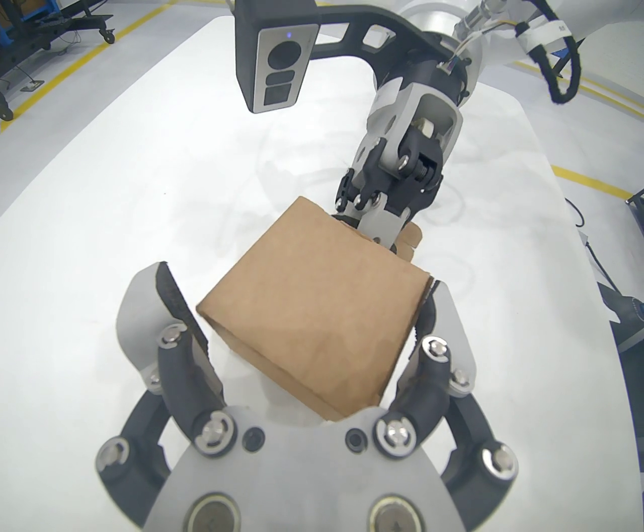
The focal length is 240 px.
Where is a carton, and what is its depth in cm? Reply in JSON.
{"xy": [311, 312], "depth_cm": 10.3}
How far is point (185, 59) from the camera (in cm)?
33.3
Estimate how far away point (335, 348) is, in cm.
9.7
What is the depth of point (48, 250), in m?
0.183
